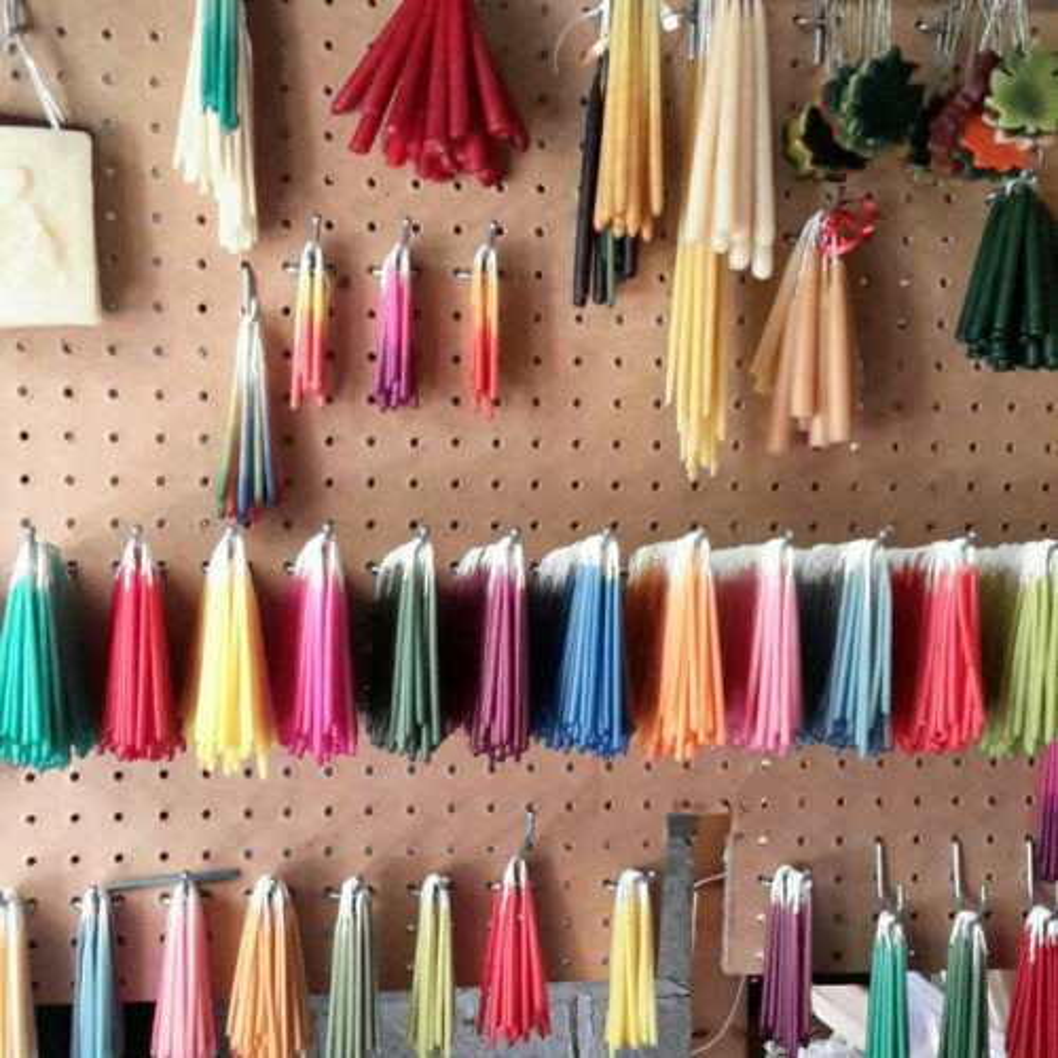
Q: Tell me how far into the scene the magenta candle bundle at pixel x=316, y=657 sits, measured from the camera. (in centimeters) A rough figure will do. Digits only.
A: 104
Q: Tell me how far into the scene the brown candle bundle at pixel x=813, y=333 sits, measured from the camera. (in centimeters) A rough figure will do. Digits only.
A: 108
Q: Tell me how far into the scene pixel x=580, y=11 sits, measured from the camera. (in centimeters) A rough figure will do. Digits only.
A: 111
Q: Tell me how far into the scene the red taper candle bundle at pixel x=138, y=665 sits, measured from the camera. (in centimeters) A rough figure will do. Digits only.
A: 104
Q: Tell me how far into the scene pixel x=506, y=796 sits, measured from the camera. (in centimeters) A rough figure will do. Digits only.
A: 116
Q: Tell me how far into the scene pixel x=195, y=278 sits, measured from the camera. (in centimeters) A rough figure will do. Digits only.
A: 109
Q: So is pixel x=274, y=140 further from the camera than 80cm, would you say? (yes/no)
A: yes
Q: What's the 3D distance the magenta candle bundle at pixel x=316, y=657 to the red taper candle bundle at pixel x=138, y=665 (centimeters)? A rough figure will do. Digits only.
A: 10
